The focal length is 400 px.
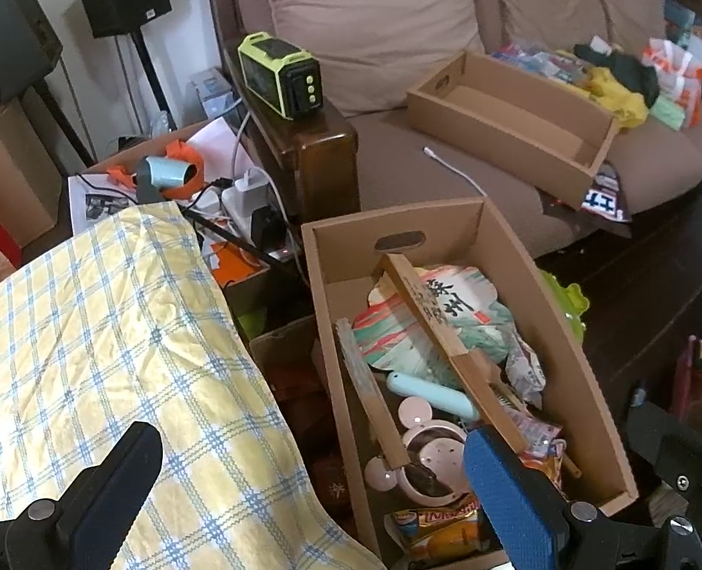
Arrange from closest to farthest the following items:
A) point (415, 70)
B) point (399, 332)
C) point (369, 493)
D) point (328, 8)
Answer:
point (369, 493)
point (399, 332)
point (328, 8)
point (415, 70)

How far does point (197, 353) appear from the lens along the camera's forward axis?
256 millimetres

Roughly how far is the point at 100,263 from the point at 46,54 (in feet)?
1.926

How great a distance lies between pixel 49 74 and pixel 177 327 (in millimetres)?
957

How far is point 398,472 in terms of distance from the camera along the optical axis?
13.29 inches

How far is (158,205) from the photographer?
38.2cm

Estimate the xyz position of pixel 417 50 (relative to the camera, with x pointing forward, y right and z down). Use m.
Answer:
(0.762, 0.157, -0.521)

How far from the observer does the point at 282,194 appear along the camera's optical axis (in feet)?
1.815

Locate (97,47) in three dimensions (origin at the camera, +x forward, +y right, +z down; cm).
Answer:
(73.5, -62.8, -64.0)

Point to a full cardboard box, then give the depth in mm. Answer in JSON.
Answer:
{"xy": [560, 321], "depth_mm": 360}

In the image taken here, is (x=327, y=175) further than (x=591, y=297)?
No

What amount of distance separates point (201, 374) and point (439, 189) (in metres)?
0.511

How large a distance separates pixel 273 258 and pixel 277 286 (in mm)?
44

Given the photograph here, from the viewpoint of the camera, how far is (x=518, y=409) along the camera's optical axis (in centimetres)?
37.8

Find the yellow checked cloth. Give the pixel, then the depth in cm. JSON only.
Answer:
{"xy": [58, 366], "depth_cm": 25.1}

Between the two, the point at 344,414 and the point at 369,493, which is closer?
the point at 344,414

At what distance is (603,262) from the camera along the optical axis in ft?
3.484

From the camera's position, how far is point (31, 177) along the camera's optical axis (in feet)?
1.928

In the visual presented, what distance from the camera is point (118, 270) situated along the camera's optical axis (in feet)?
1.016

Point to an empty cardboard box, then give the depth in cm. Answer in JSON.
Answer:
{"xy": [509, 115], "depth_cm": 74.4}
